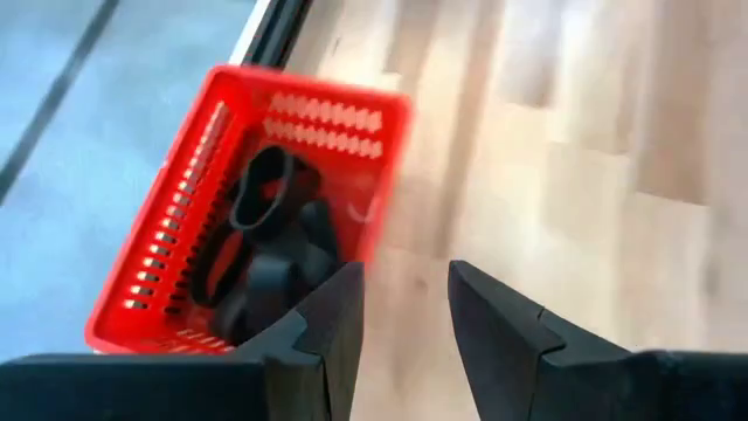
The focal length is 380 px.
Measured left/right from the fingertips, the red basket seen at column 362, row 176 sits 1.9 cm to the left.
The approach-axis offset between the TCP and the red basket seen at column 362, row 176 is 12.6 cm.
